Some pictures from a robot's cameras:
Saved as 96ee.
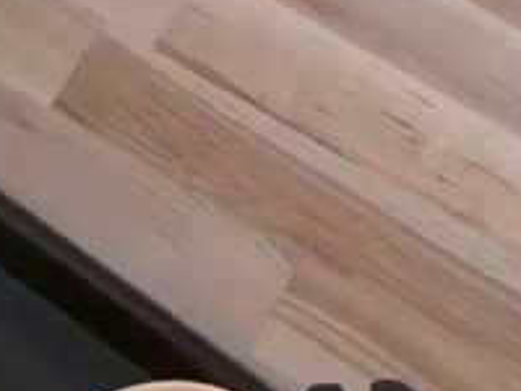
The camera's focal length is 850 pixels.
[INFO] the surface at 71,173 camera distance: 340 millimetres
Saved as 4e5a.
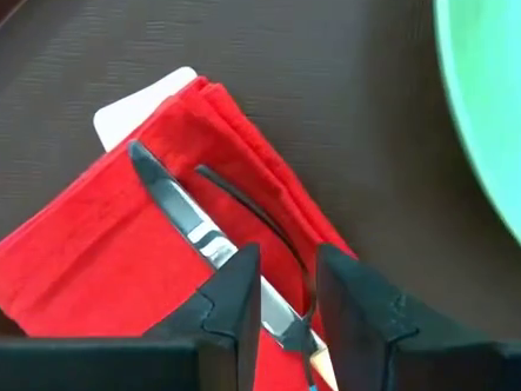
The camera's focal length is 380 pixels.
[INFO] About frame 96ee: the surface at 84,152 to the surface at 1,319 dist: 74 millimetres
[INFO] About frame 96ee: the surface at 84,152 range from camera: 343 millimetres
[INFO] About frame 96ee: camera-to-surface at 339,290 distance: 331 millimetres
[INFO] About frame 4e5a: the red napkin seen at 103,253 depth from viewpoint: 150 millimetres
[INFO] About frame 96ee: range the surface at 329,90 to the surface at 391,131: 31 millimetres
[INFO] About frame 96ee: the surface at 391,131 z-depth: 352 millimetres
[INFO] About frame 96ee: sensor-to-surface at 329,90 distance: 356 millimetres
